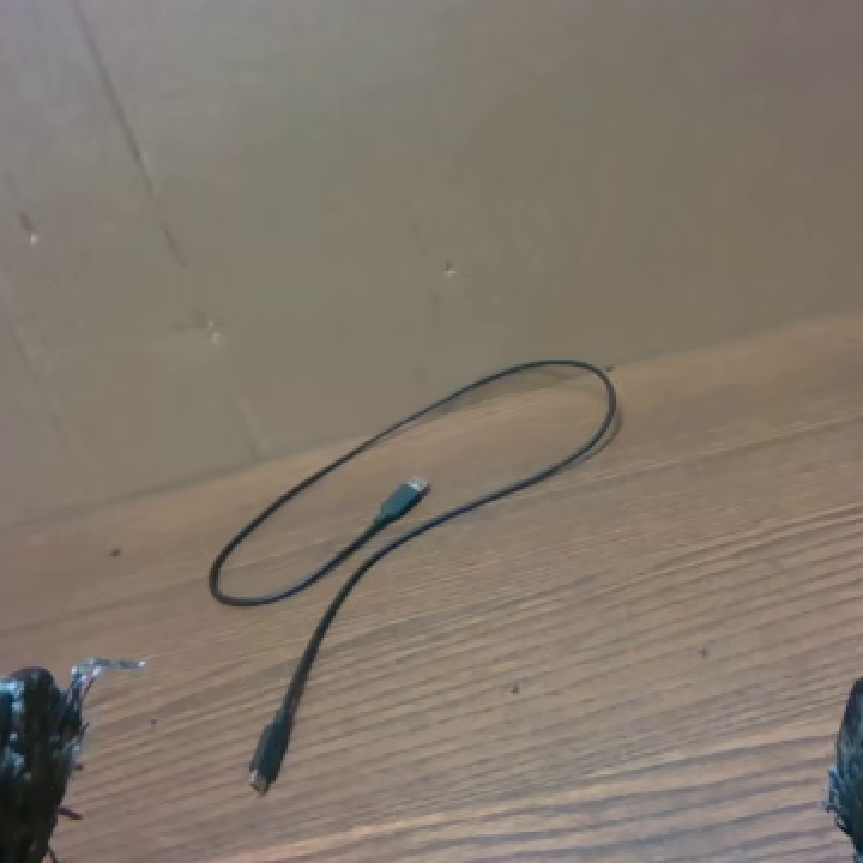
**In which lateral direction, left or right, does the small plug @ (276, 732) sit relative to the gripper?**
Left.

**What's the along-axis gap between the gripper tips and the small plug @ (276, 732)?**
Approx. 0.196 m.

